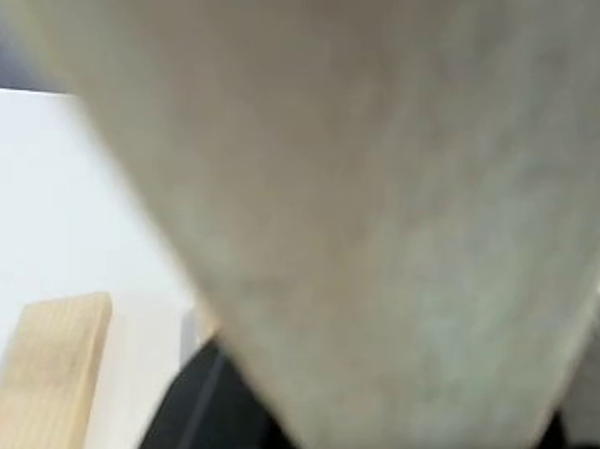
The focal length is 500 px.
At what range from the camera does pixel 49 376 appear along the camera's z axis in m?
0.26

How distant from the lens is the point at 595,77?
0.04 m

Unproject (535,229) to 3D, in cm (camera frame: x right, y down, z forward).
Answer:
(2.3, 0.1, 4.6)

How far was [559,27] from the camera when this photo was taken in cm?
3.7

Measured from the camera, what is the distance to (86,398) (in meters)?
0.25

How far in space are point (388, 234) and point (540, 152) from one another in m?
0.02

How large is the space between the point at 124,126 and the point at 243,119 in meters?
0.01

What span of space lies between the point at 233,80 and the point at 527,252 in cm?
3.2

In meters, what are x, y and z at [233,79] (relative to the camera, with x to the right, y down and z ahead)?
(-0.005, -0.012, 0.043)

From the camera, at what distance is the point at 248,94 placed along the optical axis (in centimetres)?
4.3

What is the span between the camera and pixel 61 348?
269 mm

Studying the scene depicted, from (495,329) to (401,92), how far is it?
0.03m

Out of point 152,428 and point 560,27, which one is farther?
point 152,428

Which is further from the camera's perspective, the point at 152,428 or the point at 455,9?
the point at 152,428

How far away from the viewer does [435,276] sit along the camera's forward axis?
0.162ft

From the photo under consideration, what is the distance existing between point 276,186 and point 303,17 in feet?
0.05

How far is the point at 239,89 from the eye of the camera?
0.142 ft

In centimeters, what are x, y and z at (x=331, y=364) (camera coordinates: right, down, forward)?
(0.4, 1.6, 5.7)

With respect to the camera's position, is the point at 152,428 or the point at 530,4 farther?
the point at 152,428

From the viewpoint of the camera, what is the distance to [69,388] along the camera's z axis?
0.25 m

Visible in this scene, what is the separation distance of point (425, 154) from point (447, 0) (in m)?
0.01
